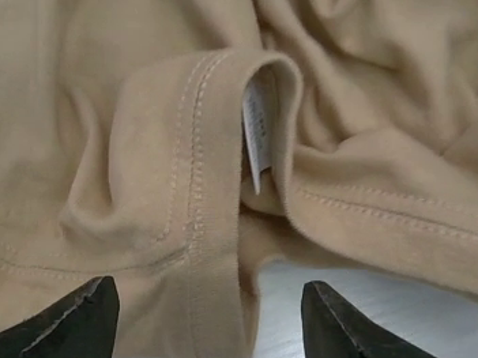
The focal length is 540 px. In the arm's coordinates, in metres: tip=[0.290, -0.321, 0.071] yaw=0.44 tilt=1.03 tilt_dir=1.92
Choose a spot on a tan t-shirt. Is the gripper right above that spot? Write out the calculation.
Tan t-shirt: at (29, 70)
Spot straight below the gripper: (202, 292)
Gap right in the picture ≈ -0.064 m
Gap up in the picture ≈ 0.085 m
Picture right, in the arm's axes = (cos(yaw), sin(yaw)) = (cos(0.44), sin(0.44)) = (0.905, 0.426)
Picture up, in the arm's axes = (-sin(yaw), cos(yaw)) = (-0.426, 0.905)
Move = gap right × picture right + gap up × picture up = -0.064 × (0.905, 0.426) + 0.085 × (-0.426, 0.905) = (-0.094, 0.050) m
Target = tip + move = (0.290, -0.321) + (-0.094, 0.050) = (0.196, -0.271) m
Distance to move = √((-0.094)² + 0.050²) = 0.106 m
Lined up (within 0.02 m)? 0.106 ≥ 0.02, so no
